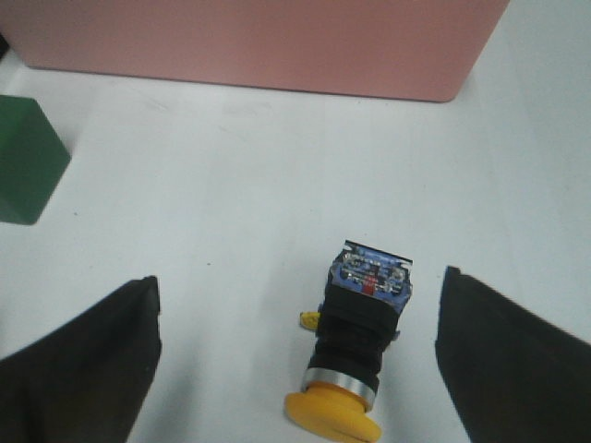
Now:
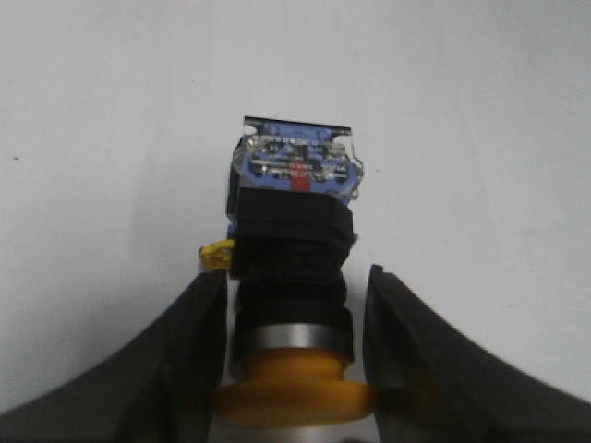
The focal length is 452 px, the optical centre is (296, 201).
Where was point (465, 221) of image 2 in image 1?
hidden
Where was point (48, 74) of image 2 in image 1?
[226, 206]
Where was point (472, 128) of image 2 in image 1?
[515, 243]
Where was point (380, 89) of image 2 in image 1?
[444, 212]
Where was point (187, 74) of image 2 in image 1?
[309, 204]
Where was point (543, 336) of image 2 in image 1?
hidden
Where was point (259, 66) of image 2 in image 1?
[356, 197]
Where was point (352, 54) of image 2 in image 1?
[423, 186]
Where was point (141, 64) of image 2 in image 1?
[281, 197]
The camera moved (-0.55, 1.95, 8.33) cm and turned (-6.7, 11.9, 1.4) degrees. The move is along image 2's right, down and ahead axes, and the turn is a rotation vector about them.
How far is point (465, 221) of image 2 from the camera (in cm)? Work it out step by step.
Same point in image 1: hidden, so can't triangulate
Estimated depth: about 16.2 cm
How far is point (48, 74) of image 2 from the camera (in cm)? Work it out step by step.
Same point in image 1: (226, 206)
Lens distortion: small
Without the rotation = (226, 206) rotated by (6.7, -11.9, -1.4) degrees = (124, 155)
Parallax in y = 155 - 74 = 81 px
Pixels from centre = 155 - 201 = -46 px
Depth = (focal length * move down - pixels from centre * move ahead) / parallax = (452 * 1.95 - (-46) * 8.33) / 81 = (881.4 - (-383.18)) / 81 = 1264.58 / 81 = 15.6 cm
